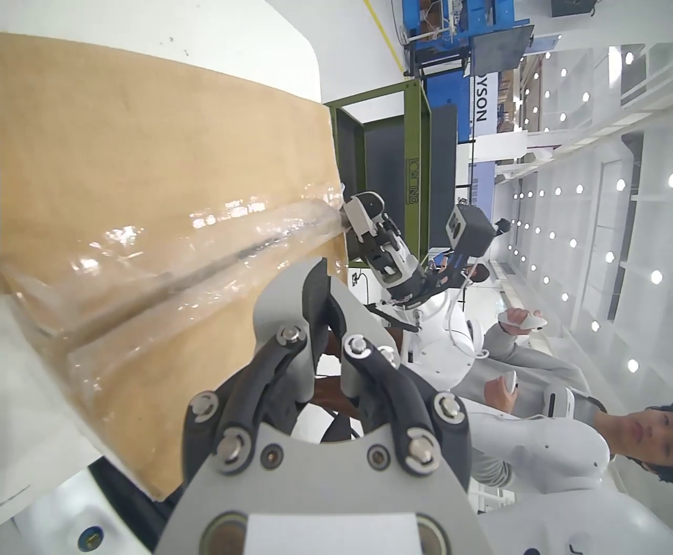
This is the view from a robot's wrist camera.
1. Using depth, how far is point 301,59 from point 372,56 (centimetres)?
roughly 312.1 centimetres
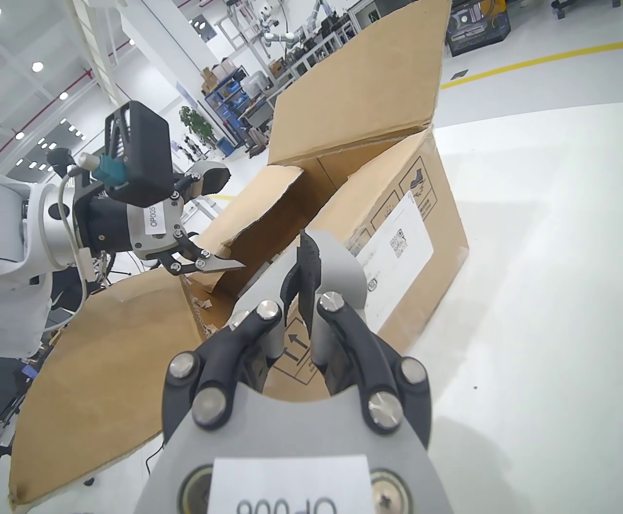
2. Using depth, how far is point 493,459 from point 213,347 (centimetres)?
roughly 22.0 centimetres
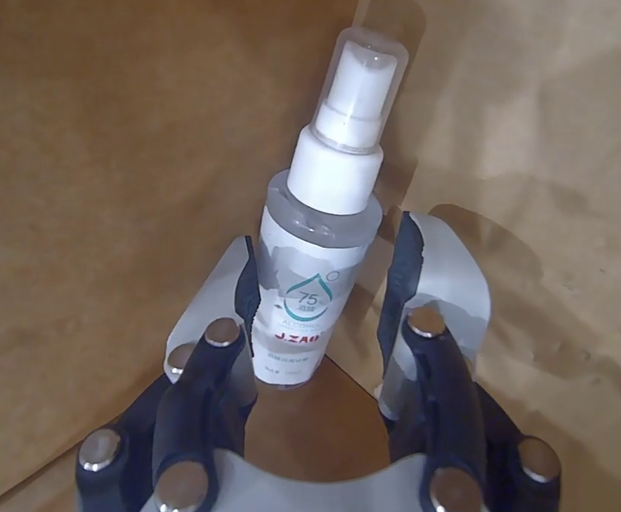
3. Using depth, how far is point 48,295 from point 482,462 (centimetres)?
roughly 12.5 centimetres
